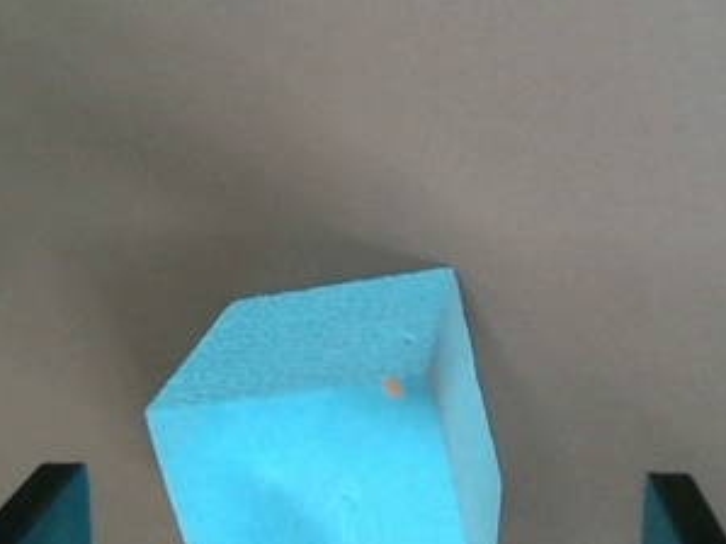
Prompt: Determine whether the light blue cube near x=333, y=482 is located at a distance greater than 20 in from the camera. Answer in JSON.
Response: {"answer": false}

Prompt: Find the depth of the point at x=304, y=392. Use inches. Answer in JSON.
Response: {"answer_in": 7.1}

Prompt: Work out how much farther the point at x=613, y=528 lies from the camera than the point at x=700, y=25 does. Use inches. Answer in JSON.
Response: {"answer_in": 1.9}

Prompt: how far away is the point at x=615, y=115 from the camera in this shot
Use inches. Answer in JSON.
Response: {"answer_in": 8.3}

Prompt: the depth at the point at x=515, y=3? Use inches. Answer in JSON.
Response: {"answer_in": 8.2}

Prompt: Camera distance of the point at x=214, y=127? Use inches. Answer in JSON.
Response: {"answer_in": 9.1}

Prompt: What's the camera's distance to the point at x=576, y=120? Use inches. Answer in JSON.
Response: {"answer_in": 8.4}

